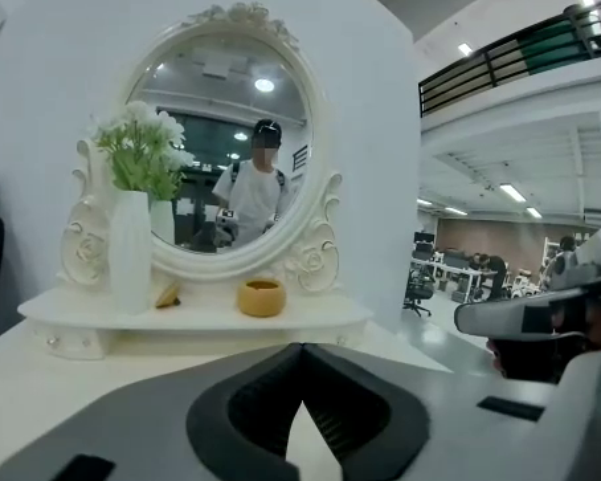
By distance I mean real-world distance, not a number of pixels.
Input: What's the length of the vector from the spot at (x=426, y=143) to the spot at (x=326, y=245)? Answer in a sentence.
Output: The spot at (x=426, y=143) and the spot at (x=326, y=245) sit about 289.9 centimeters from each other.
Input: distance from the spot at (x=430, y=139) to the spot at (x=367, y=69)? Answer in a sentence.
Output: The segment joining the spot at (x=430, y=139) and the spot at (x=367, y=69) has a length of 252.0 centimeters.
Input: distance from camera to the spot at (x=367, y=69)? Answer in a sentence.
Output: From where the picture was taken, the spot at (x=367, y=69) is about 54.2 centimeters away.
Input: I need to know: is the spot at (x=326, y=245) nearer the camera than the spot at (x=430, y=139) is? Return a boolean.
Output: True
Input: Please compare the spot at (x=426, y=143) and the spot at (x=238, y=243) and say which is nearer to the camera. Answer in a sentence.
Output: Measured from the camera, the closer of the spot at (x=426, y=143) and the spot at (x=238, y=243) is the spot at (x=238, y=243).
Input: Please tell me the depth of the spot at (x=137, y=191) as seen from the camera. Answer in a sentence.
Output: From where the picture was taken, the spot at (x=137, y=191) is about 27.4 centimeters away.
